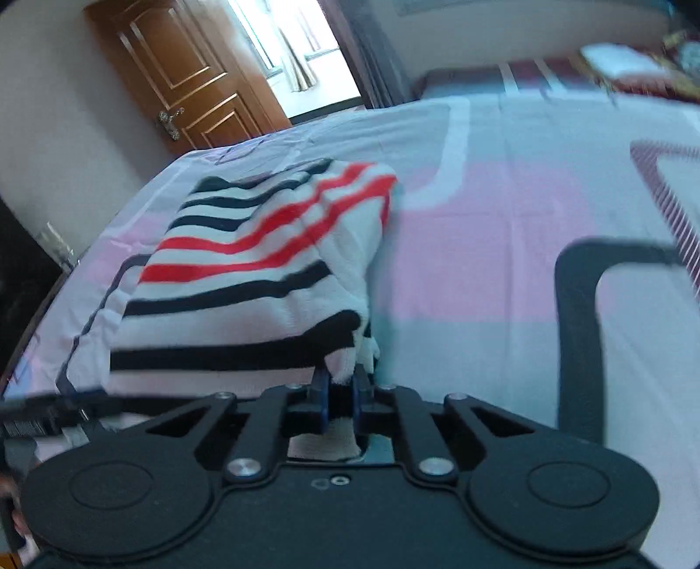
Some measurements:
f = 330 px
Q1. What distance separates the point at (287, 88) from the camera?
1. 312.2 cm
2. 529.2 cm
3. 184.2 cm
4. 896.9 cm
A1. 1

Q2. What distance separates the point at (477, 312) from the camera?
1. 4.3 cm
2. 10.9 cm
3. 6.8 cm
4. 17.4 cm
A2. 4

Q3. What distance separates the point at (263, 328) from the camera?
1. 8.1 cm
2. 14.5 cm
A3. 2

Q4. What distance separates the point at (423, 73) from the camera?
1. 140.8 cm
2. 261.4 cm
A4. 1

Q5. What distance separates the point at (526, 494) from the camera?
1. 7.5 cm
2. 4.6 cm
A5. 2

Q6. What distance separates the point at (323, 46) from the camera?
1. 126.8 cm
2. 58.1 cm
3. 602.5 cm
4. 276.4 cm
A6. 4

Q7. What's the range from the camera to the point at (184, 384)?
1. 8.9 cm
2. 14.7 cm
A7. 2

